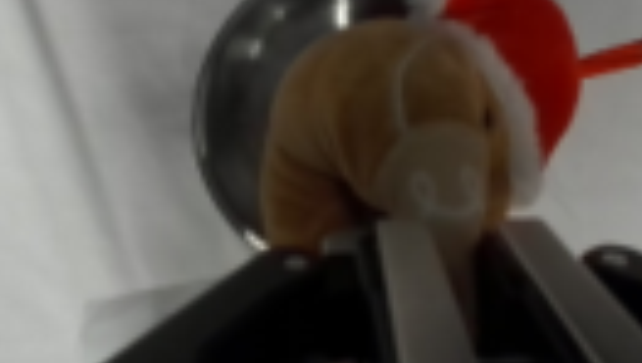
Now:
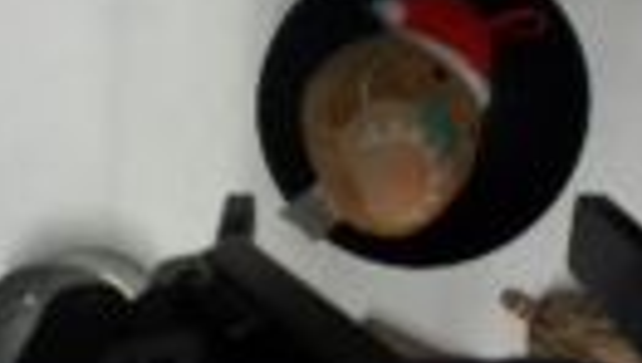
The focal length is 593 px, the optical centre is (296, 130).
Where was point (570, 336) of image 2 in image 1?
out of view
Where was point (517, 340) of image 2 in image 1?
out of view
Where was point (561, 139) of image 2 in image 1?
out of view
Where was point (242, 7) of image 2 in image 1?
out of view
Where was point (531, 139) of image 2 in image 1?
out of view
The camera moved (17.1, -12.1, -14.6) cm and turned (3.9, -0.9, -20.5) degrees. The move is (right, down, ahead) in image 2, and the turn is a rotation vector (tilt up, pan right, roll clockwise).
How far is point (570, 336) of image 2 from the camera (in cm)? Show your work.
Match in image 1: out of view, so can't triangulate
Depth by eye ≈ 34.8 cm
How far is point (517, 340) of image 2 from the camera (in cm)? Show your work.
Match in image 1: out of view, so can't triangulate
Depth by eye ≈ 39.8 cm
